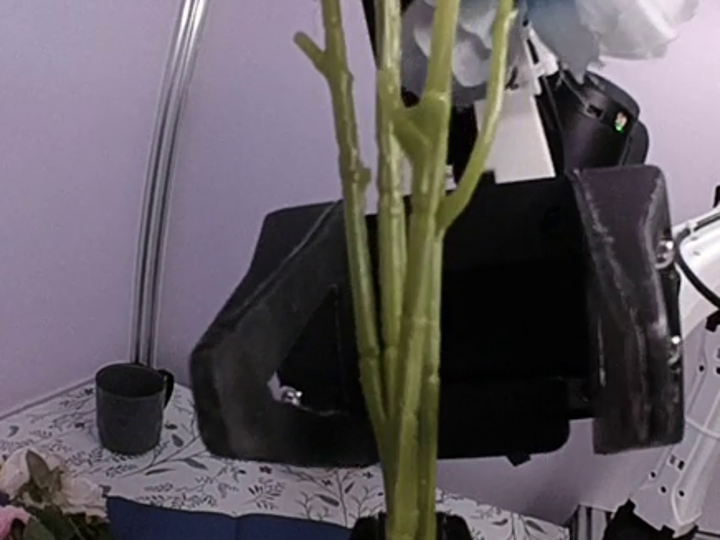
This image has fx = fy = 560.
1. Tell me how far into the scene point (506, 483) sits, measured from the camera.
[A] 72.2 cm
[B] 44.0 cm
A
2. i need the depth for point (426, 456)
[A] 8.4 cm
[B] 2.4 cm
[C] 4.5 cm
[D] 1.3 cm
A
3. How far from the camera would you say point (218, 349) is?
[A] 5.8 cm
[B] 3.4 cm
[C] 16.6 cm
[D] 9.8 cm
D
